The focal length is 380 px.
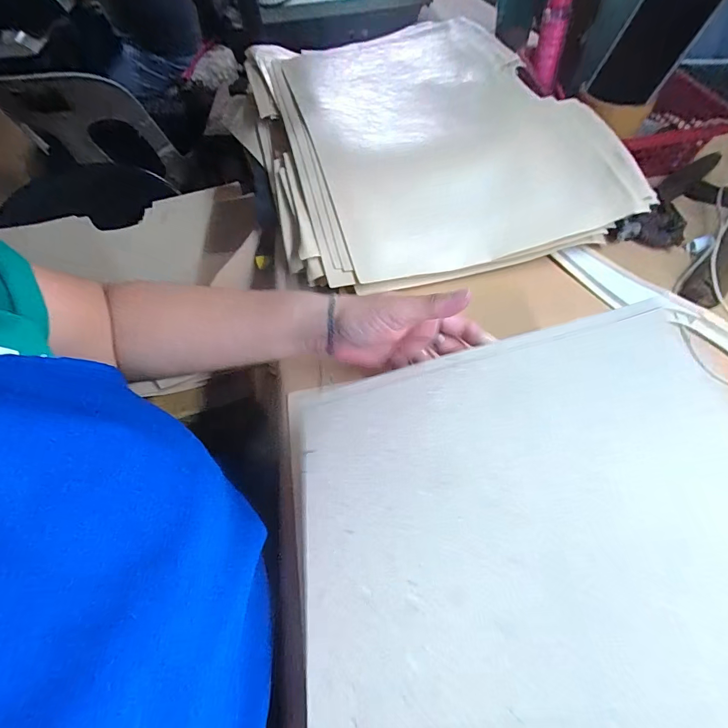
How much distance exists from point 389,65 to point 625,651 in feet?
2.151

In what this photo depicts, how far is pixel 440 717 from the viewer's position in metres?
0.197

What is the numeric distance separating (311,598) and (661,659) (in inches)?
7.27

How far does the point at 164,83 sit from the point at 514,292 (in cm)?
155.4

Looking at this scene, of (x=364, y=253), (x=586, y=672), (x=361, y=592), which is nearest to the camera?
(x=586, y=672)

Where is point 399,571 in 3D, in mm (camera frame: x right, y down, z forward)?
(22, 128, 236)

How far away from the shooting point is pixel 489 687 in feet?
0.652

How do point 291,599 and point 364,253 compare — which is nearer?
point 291,599

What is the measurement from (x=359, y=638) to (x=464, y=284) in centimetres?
35.6

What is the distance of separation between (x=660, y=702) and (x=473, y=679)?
0.084m

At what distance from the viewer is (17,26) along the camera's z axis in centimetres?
109.4

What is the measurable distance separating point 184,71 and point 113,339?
160.9 centimetres

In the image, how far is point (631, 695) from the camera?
0.599ft

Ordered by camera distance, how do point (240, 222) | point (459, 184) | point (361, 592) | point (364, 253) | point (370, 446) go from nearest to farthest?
point (361, 592)
point (370, 446)
point (459, 184)
point (364, 253)
point (240, 222)

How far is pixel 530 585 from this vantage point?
0.707ft

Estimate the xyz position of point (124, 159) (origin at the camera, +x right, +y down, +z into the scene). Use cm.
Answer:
(-67.3, -57.3, 107.5)

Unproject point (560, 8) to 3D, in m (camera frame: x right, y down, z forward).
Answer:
(0.265, -0.479, 0.517)

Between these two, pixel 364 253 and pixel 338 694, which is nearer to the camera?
pixel 338 694

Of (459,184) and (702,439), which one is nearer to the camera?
(702,439)

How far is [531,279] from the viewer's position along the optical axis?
0.447 meters

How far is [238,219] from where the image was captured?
739mm

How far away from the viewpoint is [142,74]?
138.9 centimetres

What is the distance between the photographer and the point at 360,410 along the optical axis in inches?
11.79
